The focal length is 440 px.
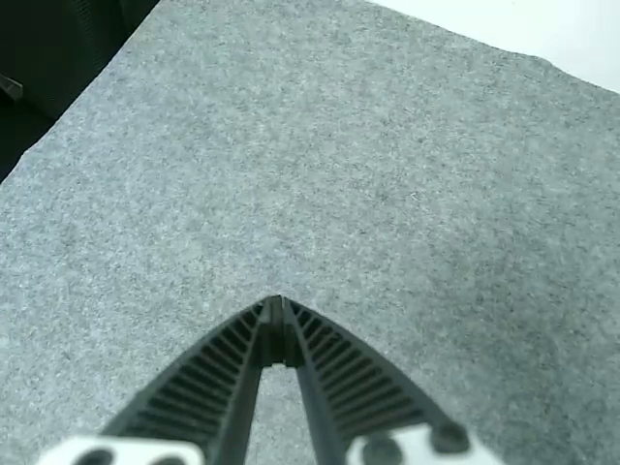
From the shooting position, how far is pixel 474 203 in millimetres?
362

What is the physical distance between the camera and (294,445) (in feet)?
1.017

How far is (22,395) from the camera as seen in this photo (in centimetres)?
33.3

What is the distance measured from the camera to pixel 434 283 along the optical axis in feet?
1.121

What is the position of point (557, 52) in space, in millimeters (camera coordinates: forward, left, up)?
(392, -223, 161)

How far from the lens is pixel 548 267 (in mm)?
341

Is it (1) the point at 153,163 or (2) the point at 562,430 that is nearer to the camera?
(2) the point at 562,430

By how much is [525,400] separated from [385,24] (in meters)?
0.355

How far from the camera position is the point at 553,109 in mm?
387

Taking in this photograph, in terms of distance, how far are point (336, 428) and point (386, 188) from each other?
0.306 m

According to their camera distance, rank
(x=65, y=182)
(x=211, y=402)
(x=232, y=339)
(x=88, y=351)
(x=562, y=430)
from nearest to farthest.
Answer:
1. (x=211, y=402)
2. (x=232, y=339)
3. (x=562, y=430)
4. (x=88, y=351)
5. (x=65, y=182)

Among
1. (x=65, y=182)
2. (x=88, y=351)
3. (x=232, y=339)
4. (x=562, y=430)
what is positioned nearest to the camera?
(x=232, y=339)

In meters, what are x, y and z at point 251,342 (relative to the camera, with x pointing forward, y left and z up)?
(0.113, 0.015, -0.028)

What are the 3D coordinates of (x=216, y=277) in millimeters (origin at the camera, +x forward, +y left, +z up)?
(355, 74, -36)

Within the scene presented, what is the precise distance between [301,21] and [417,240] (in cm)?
25.3

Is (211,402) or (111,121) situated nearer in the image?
(211,402)

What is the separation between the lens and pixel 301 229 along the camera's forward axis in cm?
36.6

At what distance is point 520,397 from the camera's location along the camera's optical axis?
31.1cm

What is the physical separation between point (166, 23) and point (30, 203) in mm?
224

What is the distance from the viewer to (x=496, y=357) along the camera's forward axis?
32.1 centimetres

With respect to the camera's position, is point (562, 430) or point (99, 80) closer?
point (562, 430)

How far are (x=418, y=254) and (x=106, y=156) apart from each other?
29.3cm

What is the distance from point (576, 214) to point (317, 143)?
22.2 cm
